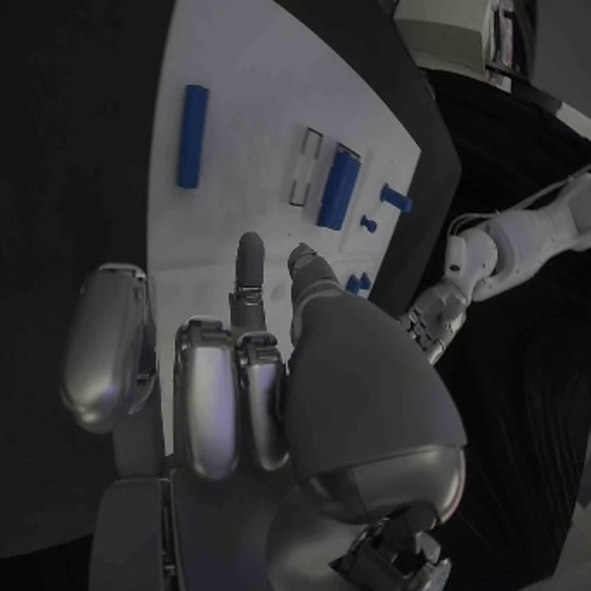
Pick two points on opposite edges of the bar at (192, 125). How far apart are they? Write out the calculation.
Real size ≈ 5.2 cm
Edge pixels: (185, 189), (197, 86)
Size in pixels = sqrt((197 - 185)^2 + (189 - 86)^2) = 104 px
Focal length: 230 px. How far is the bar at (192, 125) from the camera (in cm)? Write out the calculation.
Distance from the camera = focal length * real size / size in pixels = 230 * 5.2 / 104 = 11.5 cm
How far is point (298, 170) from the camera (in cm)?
19.0
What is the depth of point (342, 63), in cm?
17.4
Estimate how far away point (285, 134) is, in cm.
17.5
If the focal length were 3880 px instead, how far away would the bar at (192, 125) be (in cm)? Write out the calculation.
Distance from the camera = focal length * real size / size in pixels = 3880 * 5.2 / 104 = 194.0 cm
